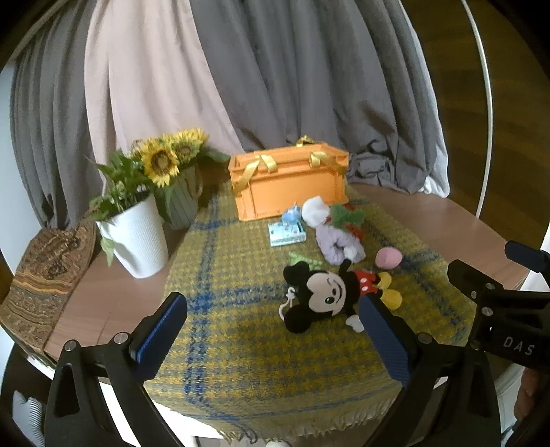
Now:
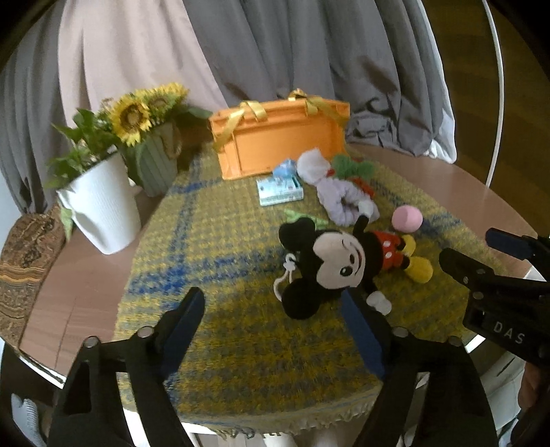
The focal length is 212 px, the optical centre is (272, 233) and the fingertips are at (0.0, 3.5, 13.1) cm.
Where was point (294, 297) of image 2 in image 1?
[293, 317]
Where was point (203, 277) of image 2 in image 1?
[225, 302]
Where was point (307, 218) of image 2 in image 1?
[304, 262]
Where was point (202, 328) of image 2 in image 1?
[225, 338]
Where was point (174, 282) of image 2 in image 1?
[202, 305]
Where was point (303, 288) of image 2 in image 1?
[299, 311]
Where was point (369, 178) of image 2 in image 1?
[360, 224]
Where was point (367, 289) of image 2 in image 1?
[348, 312]
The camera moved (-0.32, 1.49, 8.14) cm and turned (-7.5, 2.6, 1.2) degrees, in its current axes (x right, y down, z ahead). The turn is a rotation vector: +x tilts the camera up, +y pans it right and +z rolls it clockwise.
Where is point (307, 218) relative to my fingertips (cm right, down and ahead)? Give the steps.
Match in image 1: (304, 262)
Lens distortion: too large to triangulate
Estimated depth ≈ 19.0 cm
Right of the camera = (x - centre x) * depth / focal length = (307 - 272) * 19.0 / 212 = 3.1 cm
Down from the camera = (y - centre y) * depth / focal length = (218 - 233) * 19.0 / 212 = -1.3 cm
From the fingertips = (right, down, depth) - fingertips = (3.1, -1.3, 19.0) - (0.0, 3.5, 13.1) = (3.1, -4.8, 5.9) cm
Between the fingers? no
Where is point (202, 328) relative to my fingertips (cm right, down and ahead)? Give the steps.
Match in image 1: (225, 338)
Lens distortion: too large to triangulate
Estimated depth ≈ 18.3 cm
Right of the camera ≈ -6.8 cm
Down from the camera ≈ 9.2 cm
From the fingertips = (right, down, depth) - fingertips = (-6.8, 9.2, 18.3) - (0.0, 3.5, 13.1) = (-6.8, 5.7, 5.2) cm
Between the fingers? no
